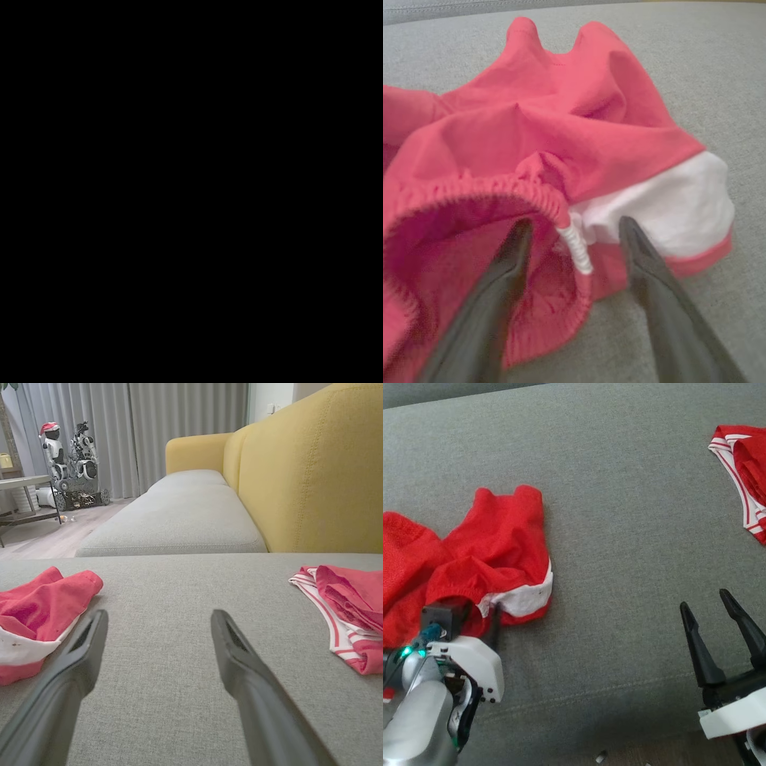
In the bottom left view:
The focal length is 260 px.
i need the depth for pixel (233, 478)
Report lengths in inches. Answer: 70.3in
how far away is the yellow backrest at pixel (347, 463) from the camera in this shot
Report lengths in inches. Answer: 22.6in
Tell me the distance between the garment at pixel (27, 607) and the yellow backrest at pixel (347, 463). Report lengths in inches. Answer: 24.8in
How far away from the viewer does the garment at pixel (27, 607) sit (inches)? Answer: 10.9in
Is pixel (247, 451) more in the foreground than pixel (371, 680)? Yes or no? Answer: No
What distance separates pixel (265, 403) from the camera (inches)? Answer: 96.6in
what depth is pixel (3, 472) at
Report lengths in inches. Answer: 102.6in
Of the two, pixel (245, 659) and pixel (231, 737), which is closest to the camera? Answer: Pixel (245, 659)
